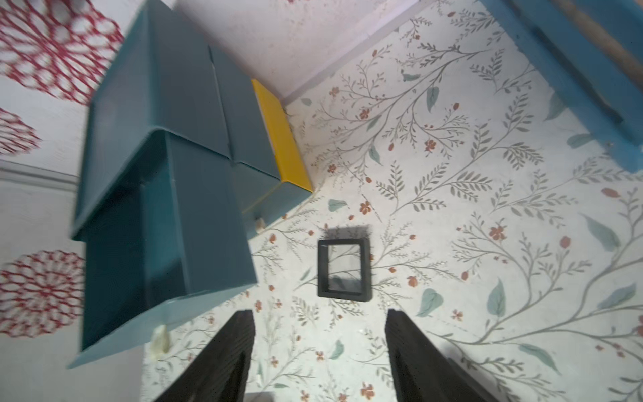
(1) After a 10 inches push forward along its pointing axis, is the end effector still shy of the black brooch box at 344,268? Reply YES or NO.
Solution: NO
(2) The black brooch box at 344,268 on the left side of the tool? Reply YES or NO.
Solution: NO
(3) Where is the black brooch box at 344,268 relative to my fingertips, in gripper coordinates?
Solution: right: 1.3 inches, down: 5.1 inches, forward: 6.7 inches
